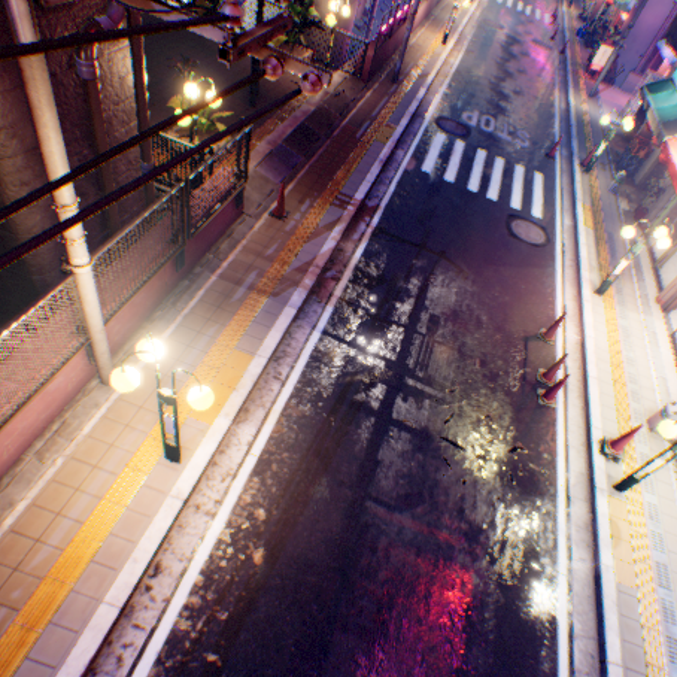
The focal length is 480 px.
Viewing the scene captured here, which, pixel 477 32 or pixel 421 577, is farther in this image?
pixel 477 32

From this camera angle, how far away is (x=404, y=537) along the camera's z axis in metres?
7.02

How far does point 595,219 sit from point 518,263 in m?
4.53

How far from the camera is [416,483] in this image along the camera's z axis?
25.1ft

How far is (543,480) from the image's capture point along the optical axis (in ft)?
26.8

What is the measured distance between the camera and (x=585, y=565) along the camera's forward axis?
7233 mm

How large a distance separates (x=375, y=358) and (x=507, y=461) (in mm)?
3108

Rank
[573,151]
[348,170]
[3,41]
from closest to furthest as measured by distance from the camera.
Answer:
[3,41] < [348,170] < [573,151]

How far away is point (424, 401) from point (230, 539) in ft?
13.4

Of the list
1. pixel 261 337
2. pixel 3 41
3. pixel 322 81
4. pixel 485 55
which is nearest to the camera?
pixel 322 81

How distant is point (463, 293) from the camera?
11206 mm

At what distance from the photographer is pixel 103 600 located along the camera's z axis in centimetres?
569

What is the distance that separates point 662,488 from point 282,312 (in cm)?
788

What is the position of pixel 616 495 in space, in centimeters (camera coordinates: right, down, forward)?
(498, 281, 800)

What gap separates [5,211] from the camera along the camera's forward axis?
2071mm

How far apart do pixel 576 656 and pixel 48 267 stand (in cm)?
988

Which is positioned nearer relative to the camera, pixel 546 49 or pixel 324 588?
pixel 324 588

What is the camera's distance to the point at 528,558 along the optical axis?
7.16 meters

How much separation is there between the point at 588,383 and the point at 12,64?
10738mm

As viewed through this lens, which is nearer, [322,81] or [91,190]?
[322,81]

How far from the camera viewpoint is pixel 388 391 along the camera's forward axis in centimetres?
879

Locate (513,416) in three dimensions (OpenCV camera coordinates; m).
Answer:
(3.45, 1.54, 9.00)

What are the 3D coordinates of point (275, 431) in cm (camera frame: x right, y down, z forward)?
(-98, 152, 779)
